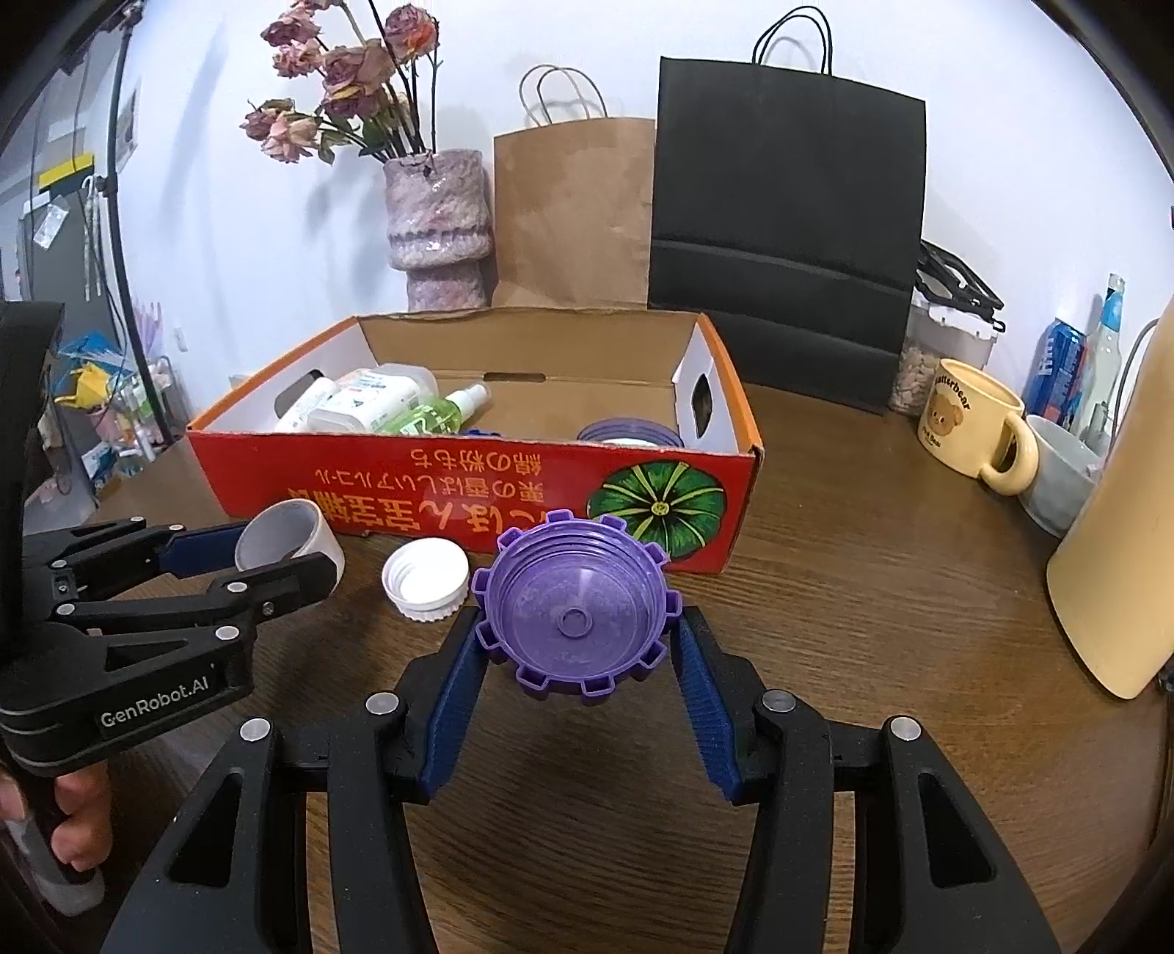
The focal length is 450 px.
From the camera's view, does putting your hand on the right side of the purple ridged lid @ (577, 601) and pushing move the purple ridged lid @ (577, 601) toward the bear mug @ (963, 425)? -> no
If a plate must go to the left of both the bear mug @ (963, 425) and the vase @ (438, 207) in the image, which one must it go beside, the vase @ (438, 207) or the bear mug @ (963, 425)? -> the vase
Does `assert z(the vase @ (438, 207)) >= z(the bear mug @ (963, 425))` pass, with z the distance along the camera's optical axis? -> yes
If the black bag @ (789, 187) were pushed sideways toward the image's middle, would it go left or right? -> left
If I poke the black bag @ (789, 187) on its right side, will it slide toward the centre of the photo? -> yes
